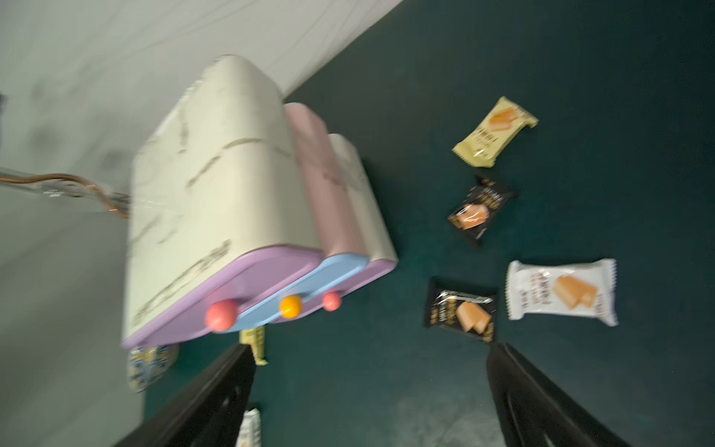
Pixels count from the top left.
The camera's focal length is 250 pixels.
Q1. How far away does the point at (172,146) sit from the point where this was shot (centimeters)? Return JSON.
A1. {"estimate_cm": 26.6}

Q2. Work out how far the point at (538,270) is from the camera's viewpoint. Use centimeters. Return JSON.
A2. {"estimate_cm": 25.7}

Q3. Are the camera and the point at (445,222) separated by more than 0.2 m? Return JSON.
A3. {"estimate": true}

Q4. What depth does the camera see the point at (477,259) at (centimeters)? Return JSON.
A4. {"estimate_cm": 29.4}

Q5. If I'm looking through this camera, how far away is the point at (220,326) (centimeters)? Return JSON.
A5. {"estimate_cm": 20.8}

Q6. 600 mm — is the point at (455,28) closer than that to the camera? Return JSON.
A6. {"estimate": true}

